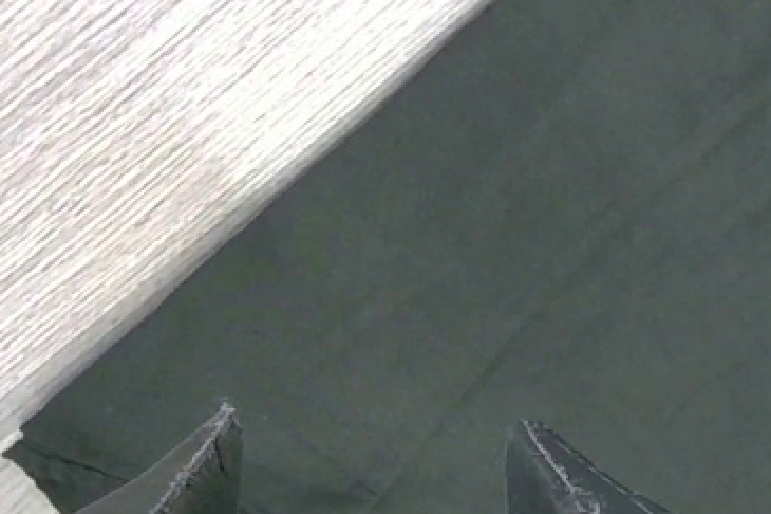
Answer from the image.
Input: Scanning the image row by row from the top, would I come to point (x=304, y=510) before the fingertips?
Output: No.
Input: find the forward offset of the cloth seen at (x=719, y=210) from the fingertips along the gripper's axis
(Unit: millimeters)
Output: About 135 millimeters, forward only.
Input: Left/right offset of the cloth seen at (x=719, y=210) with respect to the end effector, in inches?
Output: 4.6 inches to the right, more or less.
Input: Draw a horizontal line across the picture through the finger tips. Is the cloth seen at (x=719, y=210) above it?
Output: Yes.
